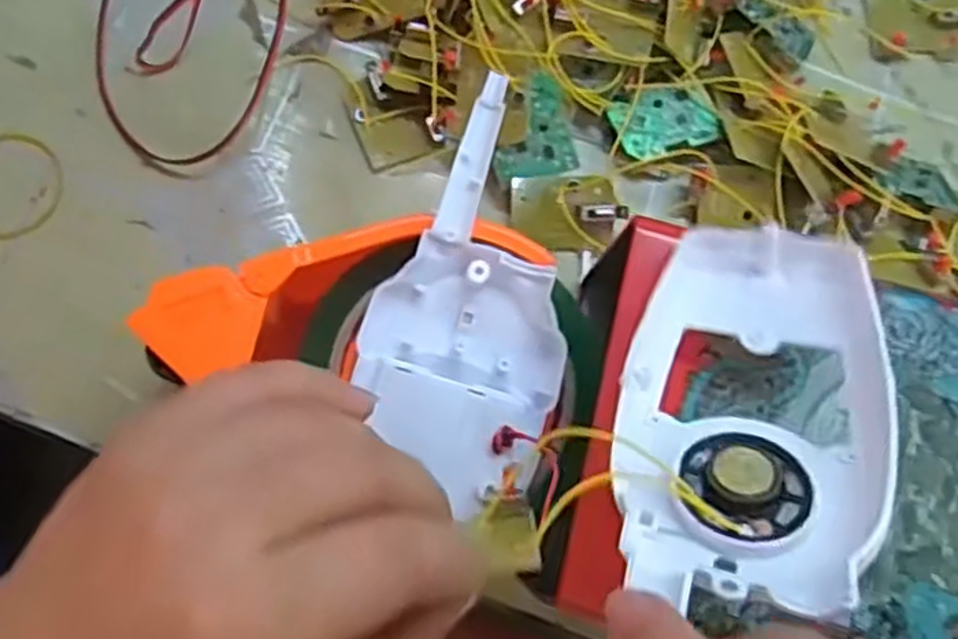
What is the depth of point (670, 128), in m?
0.359
